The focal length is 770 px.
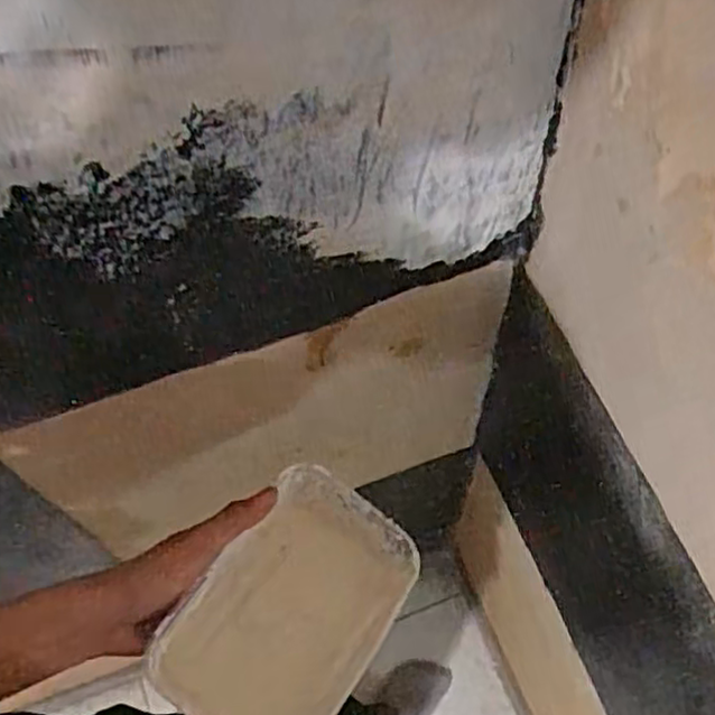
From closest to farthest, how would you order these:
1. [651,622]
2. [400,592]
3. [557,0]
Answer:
1. [557,0]
2. [400,592]
3. [651,622]

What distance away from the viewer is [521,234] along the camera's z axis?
61.2cm

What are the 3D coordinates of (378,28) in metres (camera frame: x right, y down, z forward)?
(0.012, -0.173, 0.420)

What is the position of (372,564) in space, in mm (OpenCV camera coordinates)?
(10, 143, 524)

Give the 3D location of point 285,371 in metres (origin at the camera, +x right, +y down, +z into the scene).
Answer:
(-0.060, 0.012, 0.655)

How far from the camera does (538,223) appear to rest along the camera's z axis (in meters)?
0.60

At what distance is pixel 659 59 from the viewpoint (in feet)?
1.28

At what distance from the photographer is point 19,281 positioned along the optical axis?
0.47 meters

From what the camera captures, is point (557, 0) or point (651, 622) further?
point (651, 622)

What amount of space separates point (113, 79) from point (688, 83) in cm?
27.6

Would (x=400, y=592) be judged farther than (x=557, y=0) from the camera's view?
Yes

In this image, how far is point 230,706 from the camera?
47.3 centimetres

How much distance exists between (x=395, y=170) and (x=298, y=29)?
0.12 metres

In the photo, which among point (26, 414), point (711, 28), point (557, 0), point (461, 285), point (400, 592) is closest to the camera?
point (711, 28)

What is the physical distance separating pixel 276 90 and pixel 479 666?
111.9 cm

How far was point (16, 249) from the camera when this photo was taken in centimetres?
44.8

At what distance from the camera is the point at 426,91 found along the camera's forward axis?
46.4cm

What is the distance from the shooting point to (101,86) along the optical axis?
381 millimetres

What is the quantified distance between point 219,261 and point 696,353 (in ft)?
0.99

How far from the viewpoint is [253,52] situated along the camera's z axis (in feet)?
1.31

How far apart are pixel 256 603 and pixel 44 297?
0.24 metres

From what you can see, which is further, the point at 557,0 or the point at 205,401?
the point at 205,401

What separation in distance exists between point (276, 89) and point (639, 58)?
192 mm
